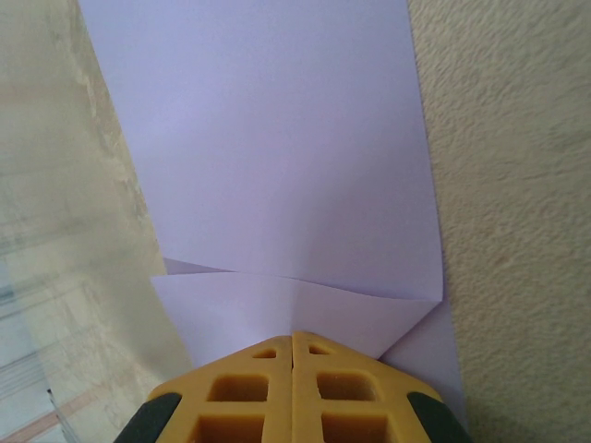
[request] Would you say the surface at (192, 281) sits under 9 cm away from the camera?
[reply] No.
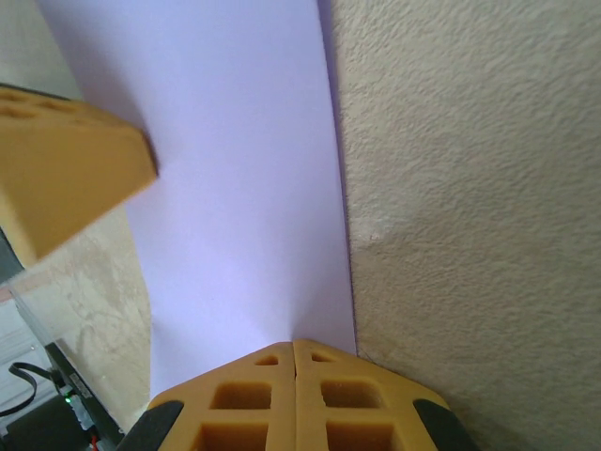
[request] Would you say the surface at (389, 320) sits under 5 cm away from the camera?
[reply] No.
